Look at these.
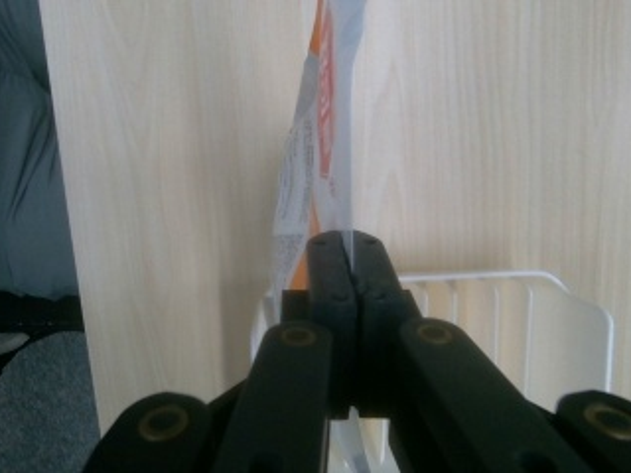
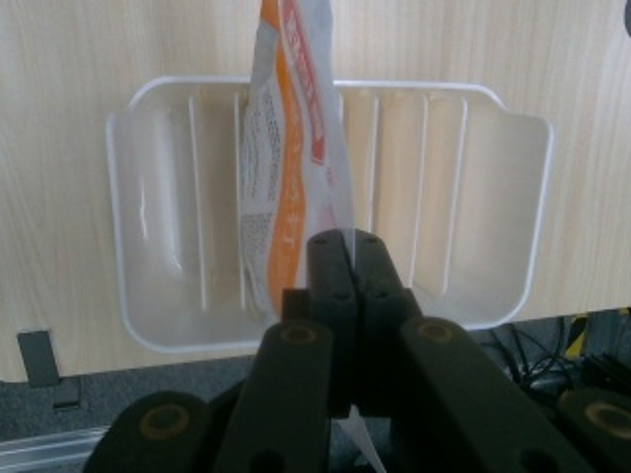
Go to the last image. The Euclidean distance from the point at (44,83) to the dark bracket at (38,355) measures eight inches.
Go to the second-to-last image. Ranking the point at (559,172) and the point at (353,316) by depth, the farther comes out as the point at (559,172).
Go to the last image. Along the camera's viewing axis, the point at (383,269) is four inches out.
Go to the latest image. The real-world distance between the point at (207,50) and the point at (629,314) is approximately fifty-two inches.
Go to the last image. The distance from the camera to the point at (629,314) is forty-six inches.
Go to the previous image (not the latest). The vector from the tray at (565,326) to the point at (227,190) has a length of eleven inches.
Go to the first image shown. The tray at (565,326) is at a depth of thirteen inches.
